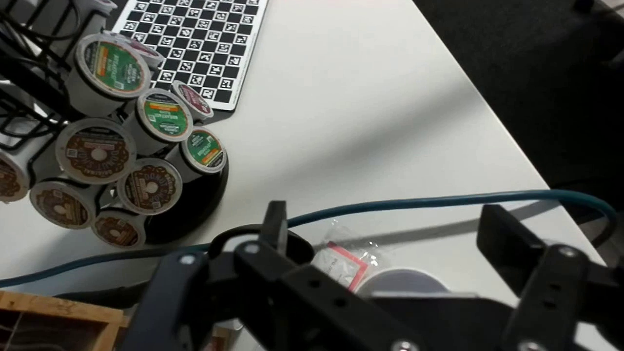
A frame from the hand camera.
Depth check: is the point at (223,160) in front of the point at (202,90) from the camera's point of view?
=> Yes.
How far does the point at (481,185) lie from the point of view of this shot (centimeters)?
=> Roughly 31.5 cm.
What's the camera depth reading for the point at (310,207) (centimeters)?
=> Roughly 35.5 cm.
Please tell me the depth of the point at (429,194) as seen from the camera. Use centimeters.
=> Roughly 32.5 cm.
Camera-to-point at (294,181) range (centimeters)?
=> Roughly 37.6 cm.
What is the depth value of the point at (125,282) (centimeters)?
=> Roughly 38.1 cm.
